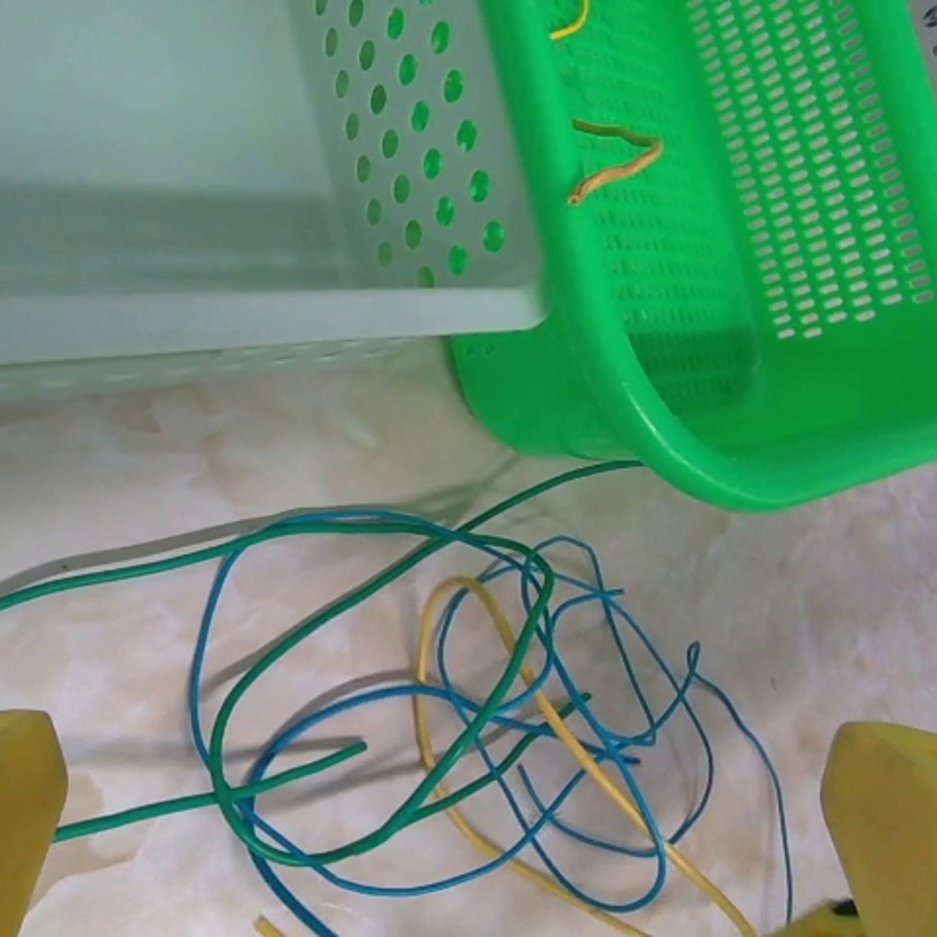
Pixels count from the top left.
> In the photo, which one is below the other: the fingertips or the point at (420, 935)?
The point at (420, 935)
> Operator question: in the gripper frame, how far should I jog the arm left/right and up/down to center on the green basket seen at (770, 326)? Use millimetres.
Right 164 millimetres; down 30 millimetres
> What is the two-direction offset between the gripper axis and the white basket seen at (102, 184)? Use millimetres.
Left 97 millimetres; up 51 millimetres
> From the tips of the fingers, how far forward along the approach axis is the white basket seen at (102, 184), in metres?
Approximately 0.16 metres
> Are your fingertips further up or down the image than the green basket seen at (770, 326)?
Down
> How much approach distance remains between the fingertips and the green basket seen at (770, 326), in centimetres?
Approximately 31 centimetres
